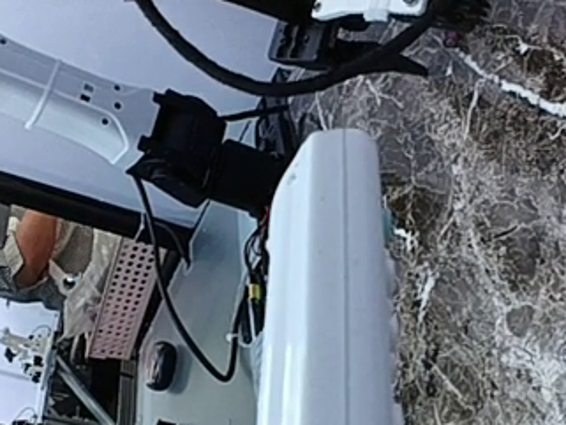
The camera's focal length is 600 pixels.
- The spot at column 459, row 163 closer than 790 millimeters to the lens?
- yes
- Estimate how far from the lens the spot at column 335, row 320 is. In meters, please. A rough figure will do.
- about 0.09 meters
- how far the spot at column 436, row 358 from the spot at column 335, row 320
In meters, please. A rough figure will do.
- about 0.24 meters
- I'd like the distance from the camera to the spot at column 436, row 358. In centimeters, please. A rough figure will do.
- about 31 centimeters
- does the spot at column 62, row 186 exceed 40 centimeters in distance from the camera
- yes
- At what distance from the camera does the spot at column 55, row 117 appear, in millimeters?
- about 482 millimeters
